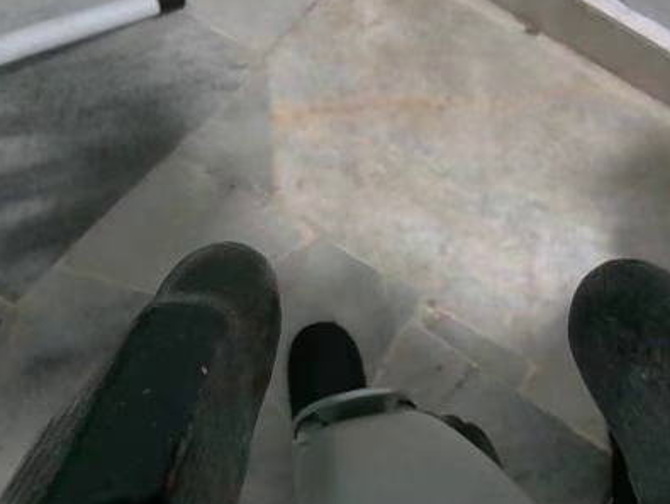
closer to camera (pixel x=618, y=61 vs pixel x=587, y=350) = pixel x=587, y=350
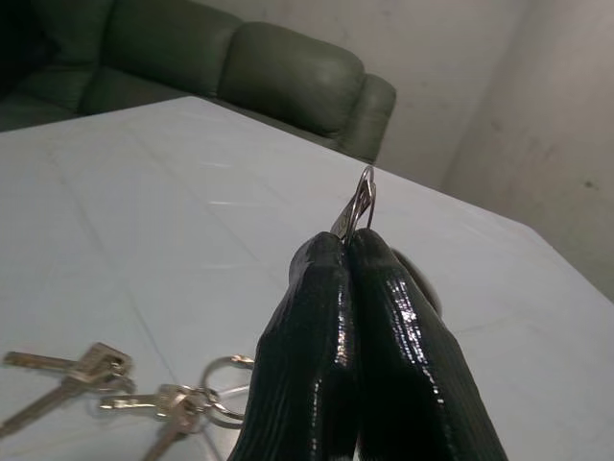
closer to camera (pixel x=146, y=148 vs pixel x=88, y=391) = pixel x=88, y=391
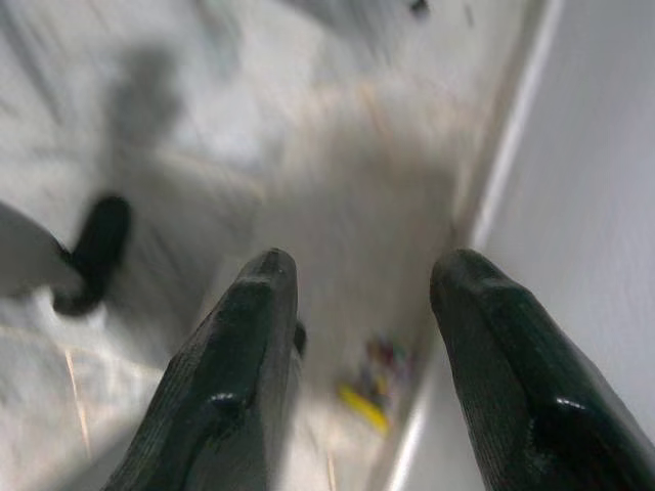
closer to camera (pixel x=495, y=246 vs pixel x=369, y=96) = pixel x=495, y=246
